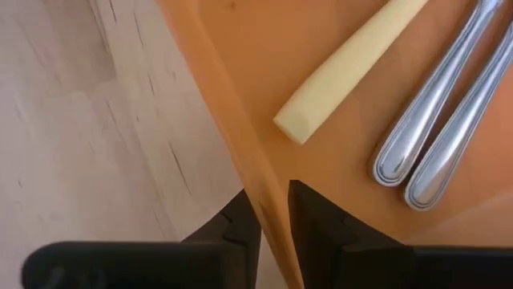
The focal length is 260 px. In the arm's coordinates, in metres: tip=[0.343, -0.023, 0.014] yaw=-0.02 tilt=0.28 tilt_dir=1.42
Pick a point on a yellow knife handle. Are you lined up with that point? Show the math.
Yellow knife handle: at (345, 67)
Going straight down, the gripper lands at: (274, 180)
Gap right in the image ≈ 0.029 m
Gap up in the image ≈ 0.052 m
Image right, in the arm's axes = (cos(yaw), sin(yaw)) = (cos(-0.02), sin(-0.02)) = (1.000, -0.020)
Image up, in the arm's axes = (-sin(yaw), cos(yaw)) = (0.020, 1.000)
Move = gap right · image right + gap up · image up = 0.029 · (1.000, -0.020) + 0.052 · (0.020, 1.000) = (0.030, 0.051) m
Target = tip + move = (0.343, -0.023) + (0.030, 0.051) = (0.373, 0.028) m
Length of the move = √(0.030² + 0.051²) = 0.059 m
Lined up (within 0.02 m)? 0.059 ≥ 0.02, so no
